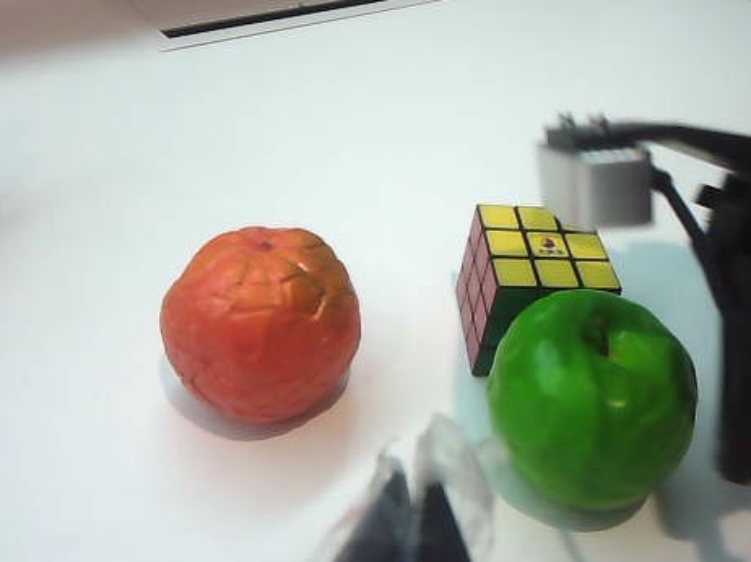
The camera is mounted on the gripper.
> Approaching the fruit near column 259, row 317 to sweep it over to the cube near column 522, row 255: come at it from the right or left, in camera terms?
left
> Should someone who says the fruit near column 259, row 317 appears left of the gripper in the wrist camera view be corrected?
no
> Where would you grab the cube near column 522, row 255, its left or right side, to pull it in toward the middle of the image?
left
